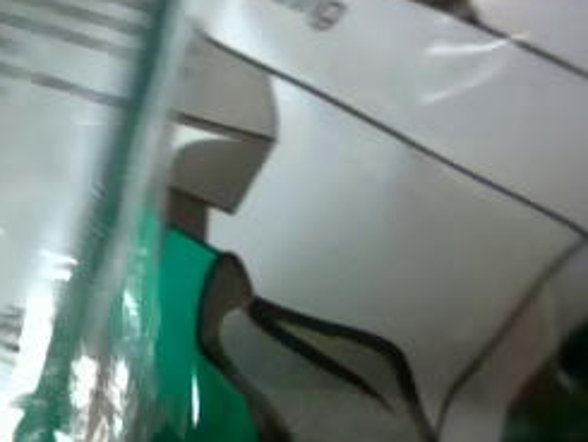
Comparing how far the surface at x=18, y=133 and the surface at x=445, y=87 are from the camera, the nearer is the surface at x=445, y=87.
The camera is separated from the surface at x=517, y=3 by nine centimetres.
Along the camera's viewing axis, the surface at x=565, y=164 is nine centimetres out.
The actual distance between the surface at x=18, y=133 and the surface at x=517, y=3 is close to nine centimetres.
